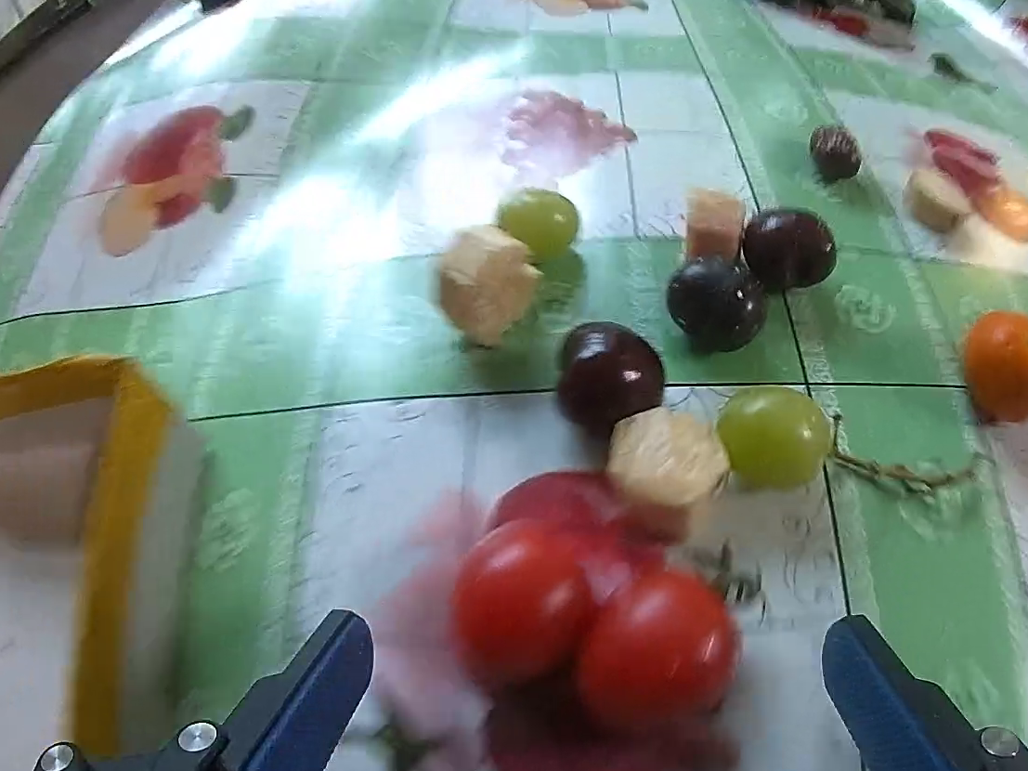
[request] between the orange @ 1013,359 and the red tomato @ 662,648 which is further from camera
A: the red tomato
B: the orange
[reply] B
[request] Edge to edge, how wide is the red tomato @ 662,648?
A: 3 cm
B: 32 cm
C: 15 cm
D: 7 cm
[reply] A
